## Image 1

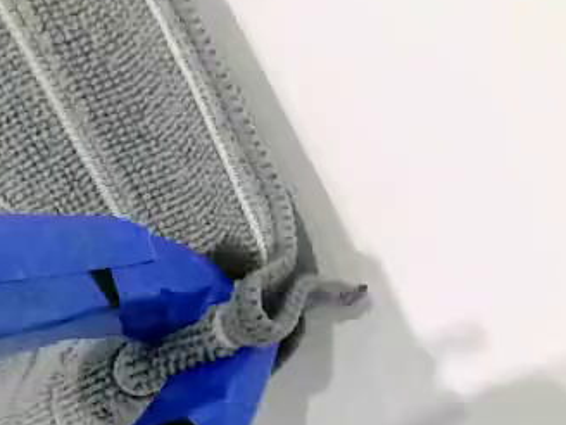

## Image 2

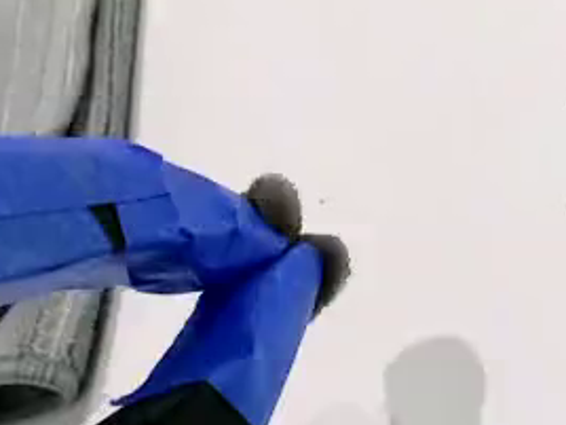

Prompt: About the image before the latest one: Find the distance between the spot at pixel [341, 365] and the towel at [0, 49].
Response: 8.7cm.

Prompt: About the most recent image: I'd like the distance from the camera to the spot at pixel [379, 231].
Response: 17.6cm.

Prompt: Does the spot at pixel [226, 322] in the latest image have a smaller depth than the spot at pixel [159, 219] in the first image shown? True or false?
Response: True.

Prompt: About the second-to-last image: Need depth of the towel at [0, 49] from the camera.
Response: 14.7cm.

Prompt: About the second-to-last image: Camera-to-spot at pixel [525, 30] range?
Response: 12.3cm.

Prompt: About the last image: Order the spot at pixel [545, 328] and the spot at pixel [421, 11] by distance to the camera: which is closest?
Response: The spot at pixel [545, 328].

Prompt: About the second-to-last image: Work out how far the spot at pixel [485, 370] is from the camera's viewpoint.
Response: 14.1cm.

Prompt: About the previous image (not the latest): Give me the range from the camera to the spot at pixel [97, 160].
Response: 14.5cm.

